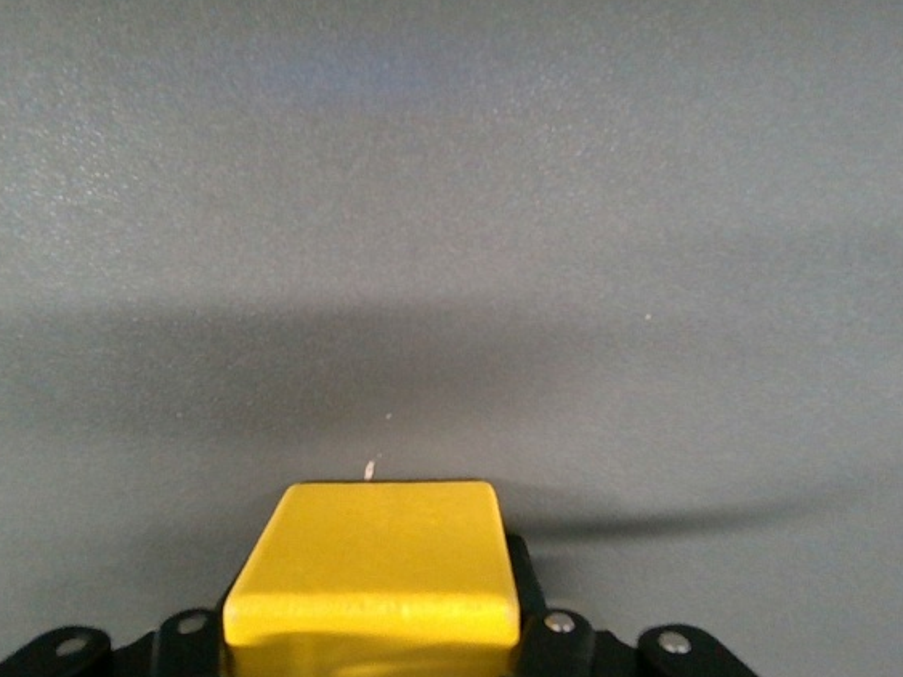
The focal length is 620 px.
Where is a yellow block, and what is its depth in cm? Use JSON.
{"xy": [371, 612], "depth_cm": 10.0}
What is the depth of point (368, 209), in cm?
13.6
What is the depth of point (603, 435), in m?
0.146
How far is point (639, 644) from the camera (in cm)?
11.1
